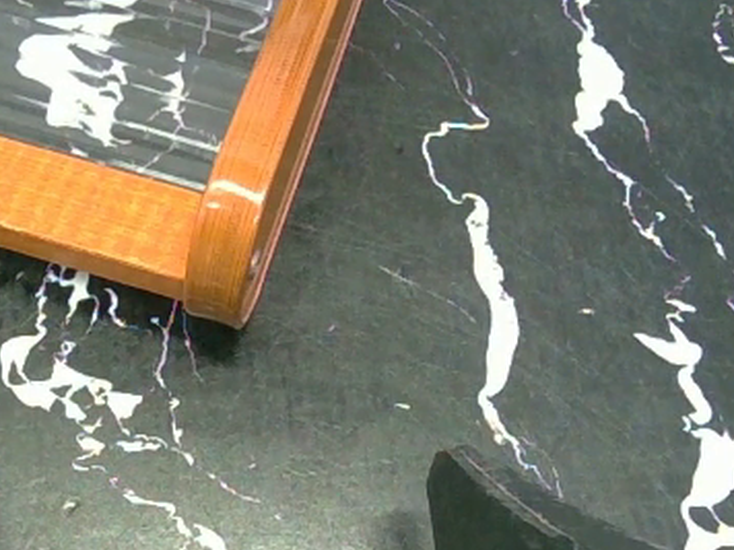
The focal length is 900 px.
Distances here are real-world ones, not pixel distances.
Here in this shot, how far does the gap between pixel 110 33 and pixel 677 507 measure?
0.17 metres

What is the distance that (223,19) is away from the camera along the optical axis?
22.3 centimetres

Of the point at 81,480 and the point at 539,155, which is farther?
the point at 539,155

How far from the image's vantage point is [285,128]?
0.529 ft

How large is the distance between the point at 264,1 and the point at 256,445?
0.376 ft

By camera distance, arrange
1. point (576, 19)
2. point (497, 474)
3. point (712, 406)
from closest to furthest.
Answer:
point (497, 474) → point (712, 406) → point (576, 19)

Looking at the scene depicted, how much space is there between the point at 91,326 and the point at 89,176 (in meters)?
0.03

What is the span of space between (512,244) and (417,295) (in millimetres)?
26

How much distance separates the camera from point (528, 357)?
0.638 feet

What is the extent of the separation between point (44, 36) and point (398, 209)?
9.6 cm

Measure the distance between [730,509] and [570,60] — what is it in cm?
11.3

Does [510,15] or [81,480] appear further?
[510,15]

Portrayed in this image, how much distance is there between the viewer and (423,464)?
0.18 meters

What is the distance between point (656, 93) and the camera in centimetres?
23.4

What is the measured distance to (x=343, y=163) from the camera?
0.21m

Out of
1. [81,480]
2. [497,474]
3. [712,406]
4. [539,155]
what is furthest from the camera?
[539,155]

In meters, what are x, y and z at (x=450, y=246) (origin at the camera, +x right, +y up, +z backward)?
(0.018, 0.006, -0.205)

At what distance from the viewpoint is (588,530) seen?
10.4cm

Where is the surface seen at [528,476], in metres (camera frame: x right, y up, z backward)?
(0.032, -0.040, -0.182)

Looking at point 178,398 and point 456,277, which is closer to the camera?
point 178,398

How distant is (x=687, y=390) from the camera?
19.7 cm

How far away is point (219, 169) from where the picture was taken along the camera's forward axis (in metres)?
0.16

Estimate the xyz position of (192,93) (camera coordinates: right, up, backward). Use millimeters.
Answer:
(-41, 43, -211)
